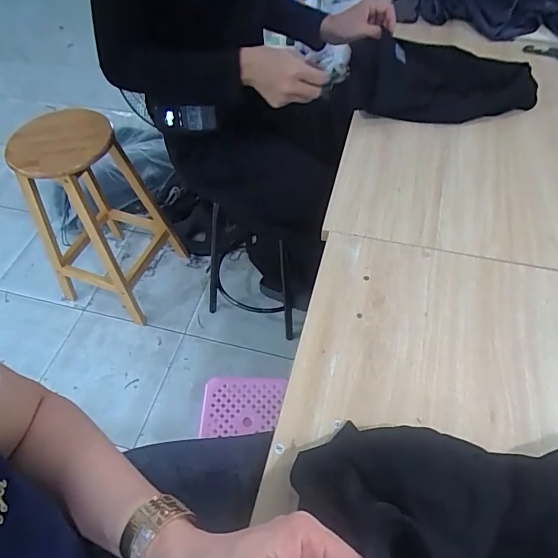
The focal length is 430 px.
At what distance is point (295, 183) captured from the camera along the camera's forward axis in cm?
86.0

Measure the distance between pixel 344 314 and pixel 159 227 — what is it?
107.7 centimetres

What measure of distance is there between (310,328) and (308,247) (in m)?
0.50

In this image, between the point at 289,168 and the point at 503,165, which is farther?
the point at 289,168

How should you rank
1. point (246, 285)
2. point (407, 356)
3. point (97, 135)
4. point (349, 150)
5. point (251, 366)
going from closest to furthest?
point (407, 356) < point (349, 150) < point (97, 135) < point (251, 366) < point (246, 285)

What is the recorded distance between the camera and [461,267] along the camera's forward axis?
2.129 ft

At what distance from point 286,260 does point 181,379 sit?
53.4 centimetres

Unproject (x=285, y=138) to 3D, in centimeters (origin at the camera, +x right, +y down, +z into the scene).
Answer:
(1.4, -28.5, 87.0)

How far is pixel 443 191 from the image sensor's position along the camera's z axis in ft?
2.38

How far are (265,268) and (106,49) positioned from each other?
2.532ft

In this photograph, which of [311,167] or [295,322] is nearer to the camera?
[311,167]

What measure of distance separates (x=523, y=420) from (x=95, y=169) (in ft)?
4.79

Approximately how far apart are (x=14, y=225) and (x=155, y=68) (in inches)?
48.80

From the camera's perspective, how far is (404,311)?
0.61 m

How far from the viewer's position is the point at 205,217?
5.472ft

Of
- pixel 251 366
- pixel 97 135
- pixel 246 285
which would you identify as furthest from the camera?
pixel 246 285

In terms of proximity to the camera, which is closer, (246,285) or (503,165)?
(503,165)

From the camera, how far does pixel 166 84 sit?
0.82 meters

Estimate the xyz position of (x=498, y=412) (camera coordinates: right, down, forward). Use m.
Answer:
(0.259, 0.158, 0.523)

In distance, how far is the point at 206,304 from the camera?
1.51m

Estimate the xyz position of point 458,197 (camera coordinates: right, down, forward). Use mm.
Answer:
(296, -135, 720)

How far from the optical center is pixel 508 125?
821mm

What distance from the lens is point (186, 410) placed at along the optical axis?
130.8 cm
